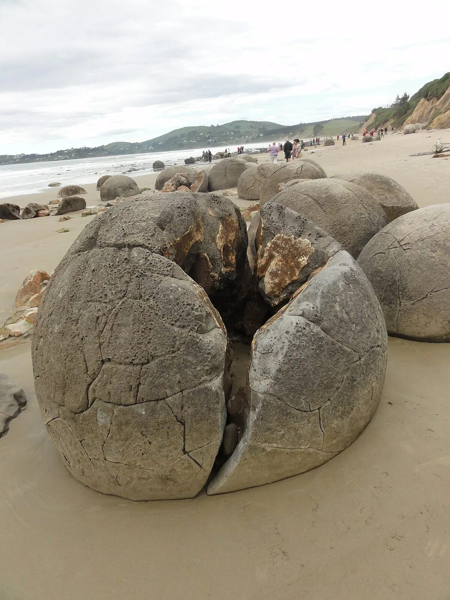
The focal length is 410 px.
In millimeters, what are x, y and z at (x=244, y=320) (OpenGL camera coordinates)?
(171, -184, -3596)

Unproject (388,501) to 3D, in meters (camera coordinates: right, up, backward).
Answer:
(0.86, -1.07, -2.15)

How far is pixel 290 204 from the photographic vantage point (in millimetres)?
4566

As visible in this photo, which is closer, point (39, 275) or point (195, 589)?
point (195, 589)

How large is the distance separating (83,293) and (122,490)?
110 centimetres

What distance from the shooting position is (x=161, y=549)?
6.69 ft

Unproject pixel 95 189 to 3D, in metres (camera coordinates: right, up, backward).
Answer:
(-6.52, 5.54, -20.42)

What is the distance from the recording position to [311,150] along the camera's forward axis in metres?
35.6

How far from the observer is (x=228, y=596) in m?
1.83

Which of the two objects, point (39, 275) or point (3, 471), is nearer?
point (3, 471)

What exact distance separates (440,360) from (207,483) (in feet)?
6.90

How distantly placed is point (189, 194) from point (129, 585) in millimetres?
2256

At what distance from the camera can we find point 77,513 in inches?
89.2

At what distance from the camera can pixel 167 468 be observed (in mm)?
2115

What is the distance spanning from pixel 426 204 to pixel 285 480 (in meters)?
7.16

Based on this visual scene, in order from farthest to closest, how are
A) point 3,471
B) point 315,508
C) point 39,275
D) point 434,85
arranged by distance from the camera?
1. point 434,85
2. point 39,275
3. point 3,471
4. point 315,508

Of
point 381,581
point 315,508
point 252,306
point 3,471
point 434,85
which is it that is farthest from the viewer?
point 434,85

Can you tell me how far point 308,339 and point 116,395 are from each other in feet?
3.38

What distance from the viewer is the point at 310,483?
89.4 inches

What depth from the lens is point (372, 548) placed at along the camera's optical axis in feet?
6.38

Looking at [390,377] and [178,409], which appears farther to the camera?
[390,377]

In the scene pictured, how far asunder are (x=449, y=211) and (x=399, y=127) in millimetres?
42411

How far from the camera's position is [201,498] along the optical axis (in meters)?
2.26
